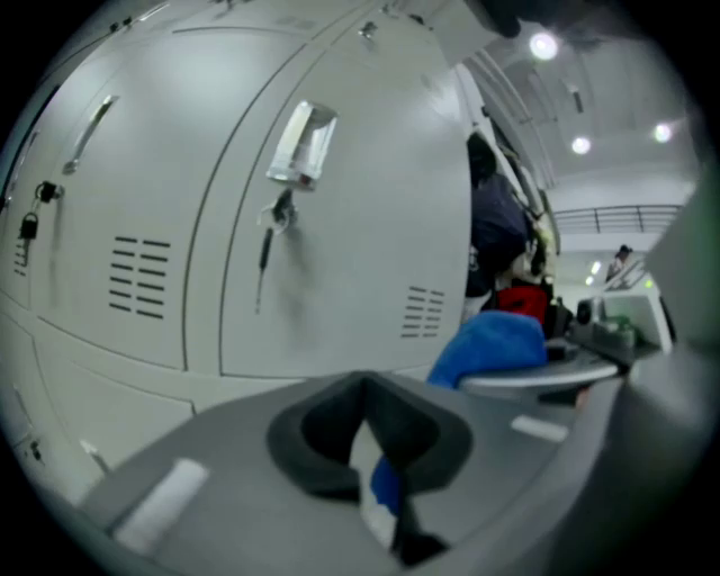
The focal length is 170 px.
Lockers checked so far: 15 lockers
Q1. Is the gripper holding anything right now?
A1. I can't tell for certain, but nothing is clearly held in the gripper.

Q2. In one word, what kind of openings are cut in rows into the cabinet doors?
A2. Slots

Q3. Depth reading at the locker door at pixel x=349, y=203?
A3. The locker door at pixel x=349, y=203 has a depth from the camera of 15.0 cm.

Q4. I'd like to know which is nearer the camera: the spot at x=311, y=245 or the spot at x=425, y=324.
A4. Between the spot at x=425, y=324 and the spot at x=311, y=245, the nearer to the camera turns out to be the spot at x=311, y=245.

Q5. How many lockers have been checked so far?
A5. So far, 15 lockers have been checked.

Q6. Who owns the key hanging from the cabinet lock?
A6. Can't tell from the photo

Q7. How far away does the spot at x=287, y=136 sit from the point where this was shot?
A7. The spot at x=287, y=136 is at a depth of 11.8 cm.

